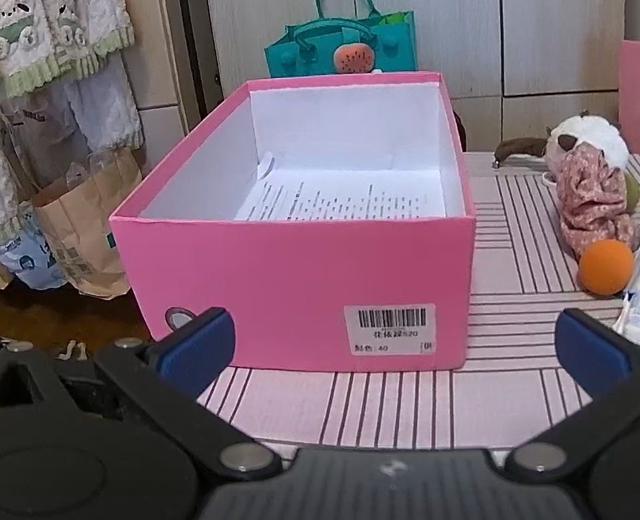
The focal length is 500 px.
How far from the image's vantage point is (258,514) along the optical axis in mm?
51

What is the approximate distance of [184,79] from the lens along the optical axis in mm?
1328

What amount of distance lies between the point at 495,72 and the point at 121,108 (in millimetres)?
1020

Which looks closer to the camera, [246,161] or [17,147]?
[246,161]

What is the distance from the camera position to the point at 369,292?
26.4cm

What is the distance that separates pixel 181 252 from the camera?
0.271 m

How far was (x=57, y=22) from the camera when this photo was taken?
0.962m

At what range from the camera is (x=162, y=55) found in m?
1.262

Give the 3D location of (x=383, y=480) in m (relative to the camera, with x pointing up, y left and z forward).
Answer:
(-0.027, -0.007, 0.056)

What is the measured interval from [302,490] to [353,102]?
473 millimetres

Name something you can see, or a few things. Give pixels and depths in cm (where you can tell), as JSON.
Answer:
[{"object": "white plush", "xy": [589, 136]}, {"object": "teal bag", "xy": [297, 57], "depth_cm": 94.6}, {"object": "open pink box", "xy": [305, 278], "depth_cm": 26.5}, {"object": "striped table", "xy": [518, 250], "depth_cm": 38.7}, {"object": "orange ball", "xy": [606, 267], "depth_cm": 31.0}, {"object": "pink floral cloth", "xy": [592, 205], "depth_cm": 34.1}]

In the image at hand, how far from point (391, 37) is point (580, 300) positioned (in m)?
0.758

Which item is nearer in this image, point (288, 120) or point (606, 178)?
point (606, 178)

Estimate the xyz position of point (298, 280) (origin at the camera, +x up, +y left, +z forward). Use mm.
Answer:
(-11, 11, 267)

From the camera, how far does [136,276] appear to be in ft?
0.951

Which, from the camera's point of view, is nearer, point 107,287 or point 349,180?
point 349,180

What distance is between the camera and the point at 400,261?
24.9 centimetres

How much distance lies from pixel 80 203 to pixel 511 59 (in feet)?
3.728
